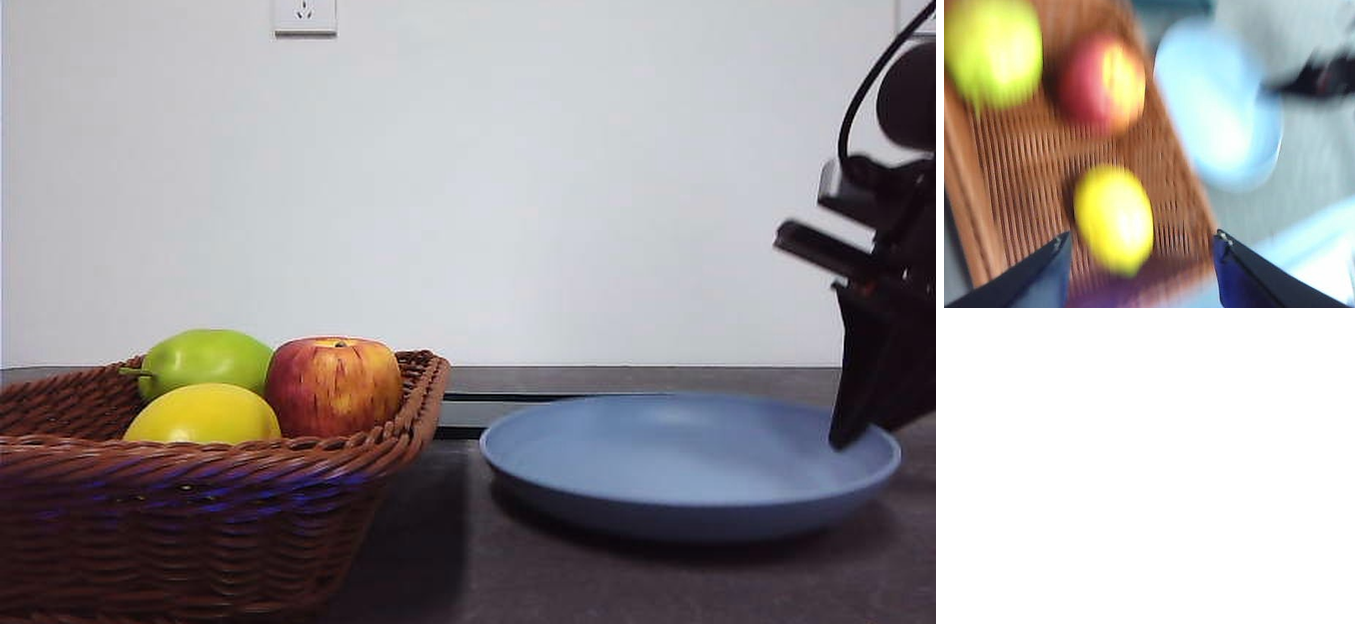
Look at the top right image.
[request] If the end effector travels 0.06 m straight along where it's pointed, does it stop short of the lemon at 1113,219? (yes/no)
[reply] Yes
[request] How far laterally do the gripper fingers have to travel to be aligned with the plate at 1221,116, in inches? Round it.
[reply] Approximately 4 in right.
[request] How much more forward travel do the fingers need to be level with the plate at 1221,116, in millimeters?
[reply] Close to 361 mm.
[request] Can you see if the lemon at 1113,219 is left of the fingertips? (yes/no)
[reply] Yes
